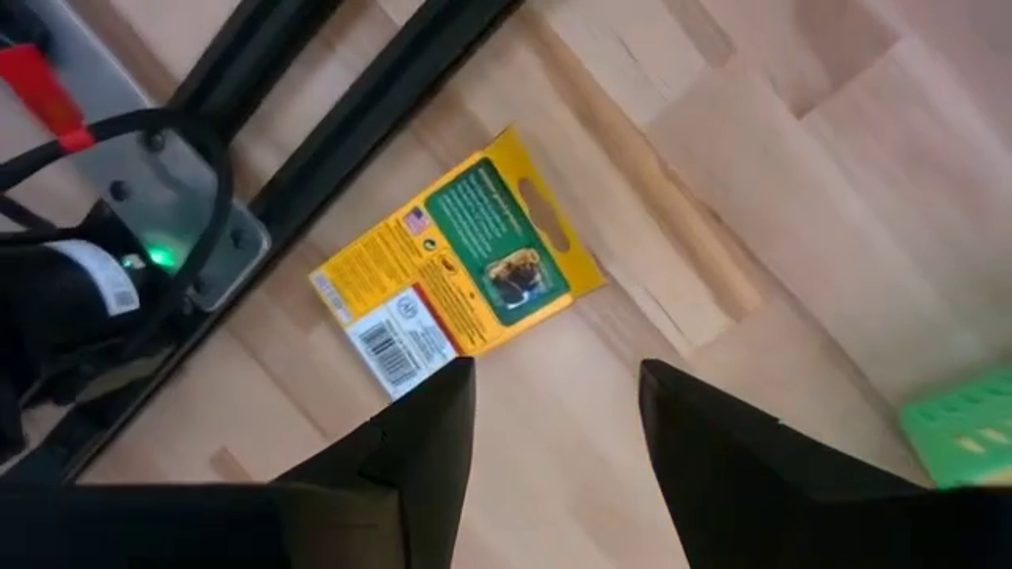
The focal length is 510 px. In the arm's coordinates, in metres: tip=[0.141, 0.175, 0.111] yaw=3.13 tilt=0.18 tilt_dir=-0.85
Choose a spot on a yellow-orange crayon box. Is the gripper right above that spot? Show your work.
Yellow-orange crayon box: pixel (472, 263)
Where the gripper would land: (568, 279)
Gap right in the picture ≈ -0.042 m
Gap up in the picture ≈ 0.007 m
Picture right, in the arm's axes = (cos(yaw), sin(yaw)) = (cos(3.13), sin(3.13)) = (-1.000, 0.012)
Picture up, in the arm's axes = (-sin(yaw), cos(yaw)) = (-0.012, -1.000)
Move = gap right * picture right + gap up * picture up = -0.042 * (-1.000, 0.012) + 0.007 * (-0.012, -1.000) = (0.042, -0.008) m
New position = tip + move = (0.141, 0.175) + (0.042, -0.008) = (0.183, 0.167) m
Length of the move = sqrt(0.042^2 + (-0.008)^2) = 0.043 m
Lined up (within 0.02 m)? 0.043 >= 0.02, so no
